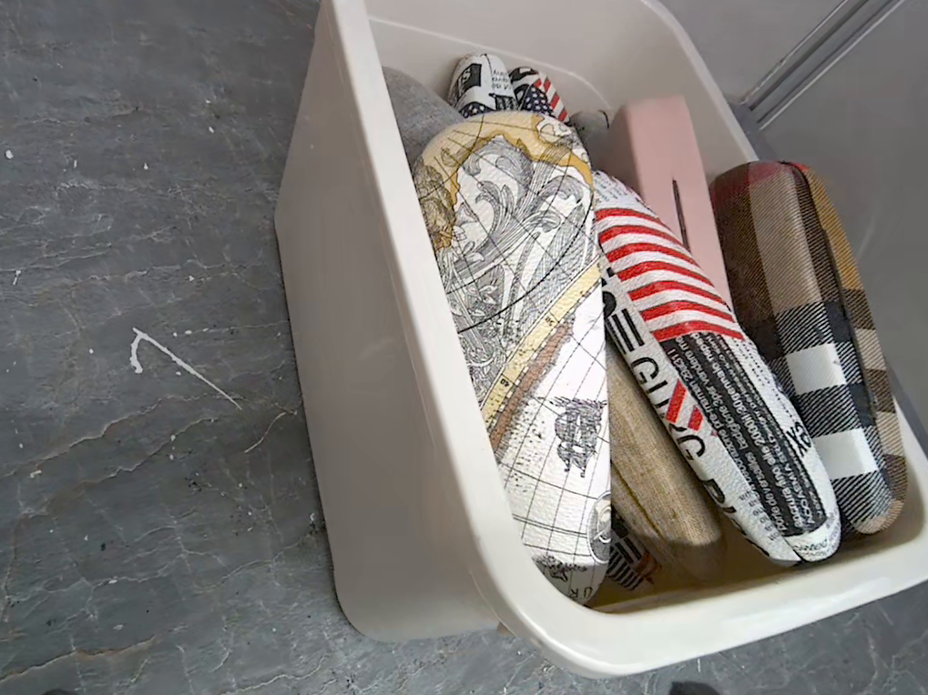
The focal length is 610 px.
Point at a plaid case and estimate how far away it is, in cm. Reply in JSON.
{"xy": [801, 307], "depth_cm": 24.7}
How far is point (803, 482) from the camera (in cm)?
20.8
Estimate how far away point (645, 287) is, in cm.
22.0
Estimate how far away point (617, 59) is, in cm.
37.2
